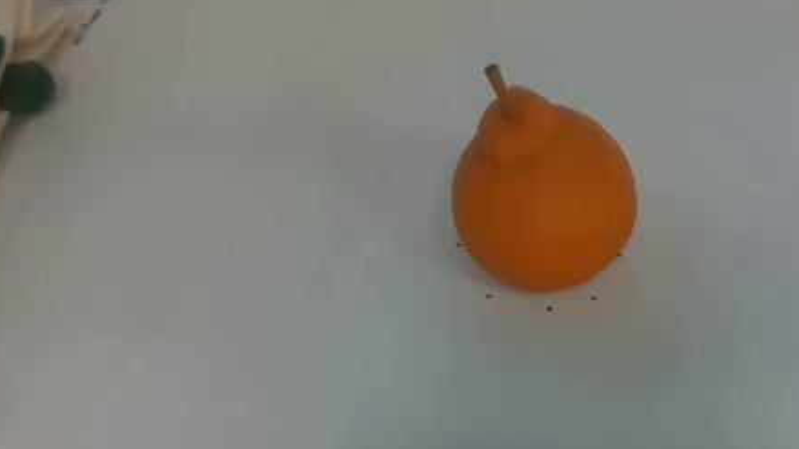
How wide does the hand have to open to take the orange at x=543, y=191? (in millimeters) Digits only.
70
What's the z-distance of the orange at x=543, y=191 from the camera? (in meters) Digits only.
0.399
